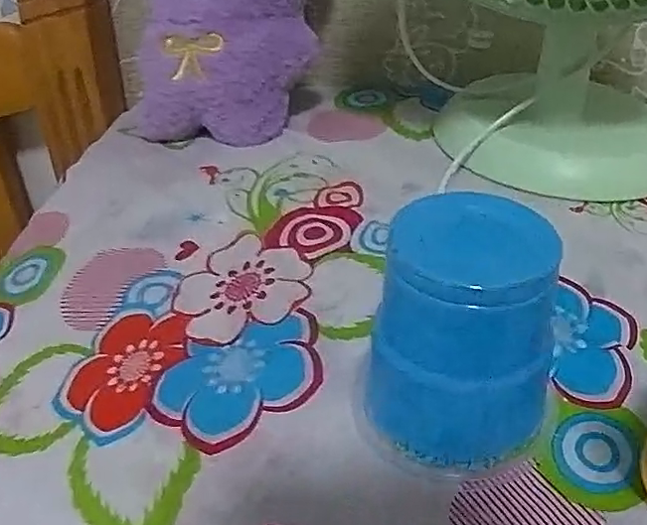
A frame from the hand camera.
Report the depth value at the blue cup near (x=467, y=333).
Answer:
~6.7 inches
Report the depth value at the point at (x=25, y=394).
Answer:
~10.2 inches
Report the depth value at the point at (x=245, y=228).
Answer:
~13.3 inches
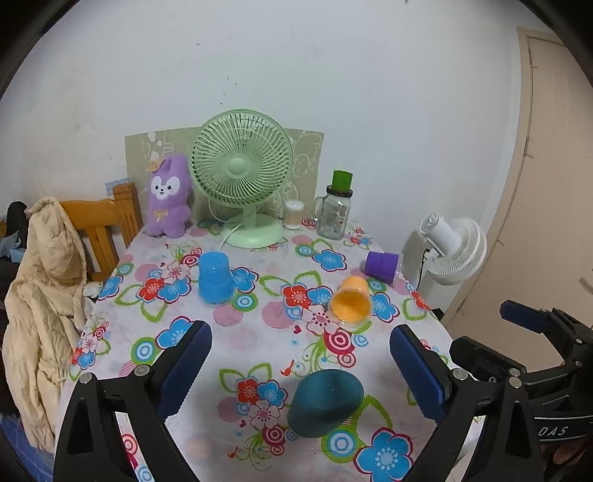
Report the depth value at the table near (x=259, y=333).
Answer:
~13.9 inches
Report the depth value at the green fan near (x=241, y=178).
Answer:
~16.6 inches
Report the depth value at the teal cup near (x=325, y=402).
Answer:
~6.7 inches
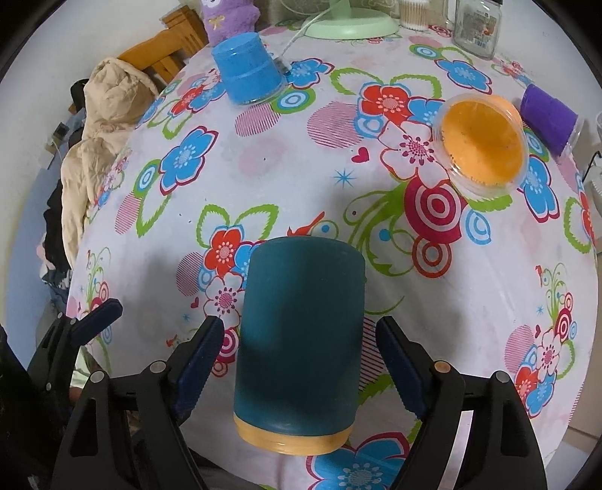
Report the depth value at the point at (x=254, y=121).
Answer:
~8.3 inches
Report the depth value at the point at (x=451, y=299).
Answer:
~5.1 inches
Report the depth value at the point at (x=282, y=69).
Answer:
~8.8 inches
